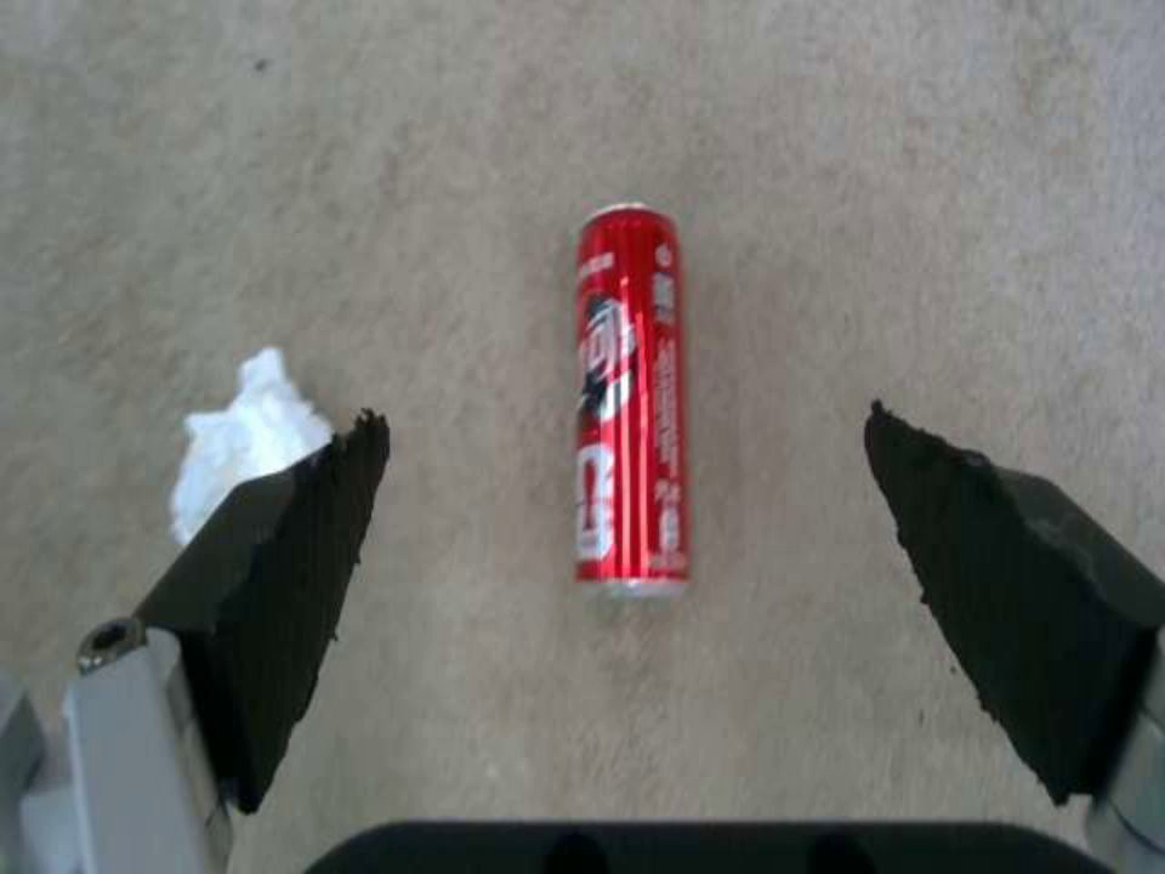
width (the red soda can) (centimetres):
5.1
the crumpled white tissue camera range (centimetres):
33.4
